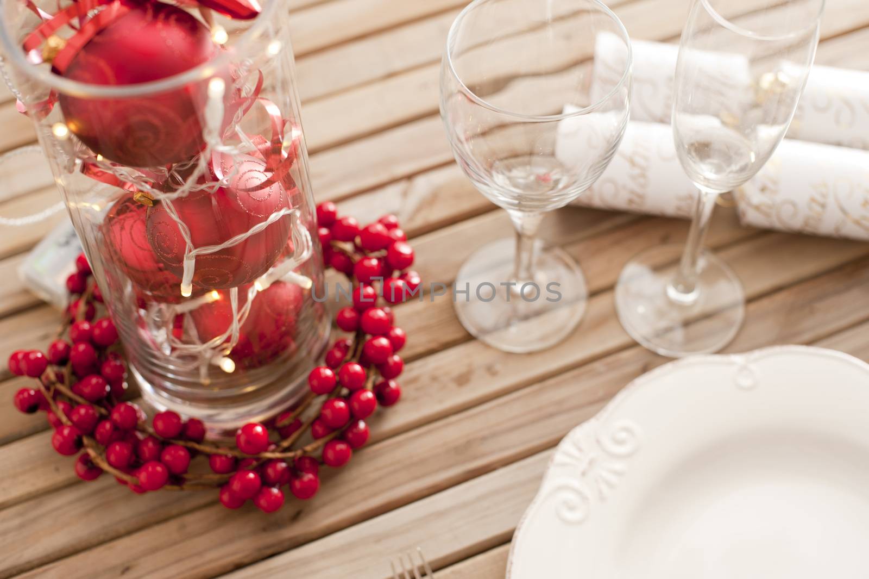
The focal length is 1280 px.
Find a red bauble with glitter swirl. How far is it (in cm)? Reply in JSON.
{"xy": [224, 225], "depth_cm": 52.2}
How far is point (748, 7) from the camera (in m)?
0.56
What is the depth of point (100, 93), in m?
0.46
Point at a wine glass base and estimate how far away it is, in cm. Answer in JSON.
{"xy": [674, 316], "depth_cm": 65.6}
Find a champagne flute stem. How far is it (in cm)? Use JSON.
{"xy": [693, 251], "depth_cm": 64.5}
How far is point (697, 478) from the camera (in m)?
0.59
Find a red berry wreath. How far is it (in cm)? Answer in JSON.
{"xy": [256, 448], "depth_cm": 58.3}
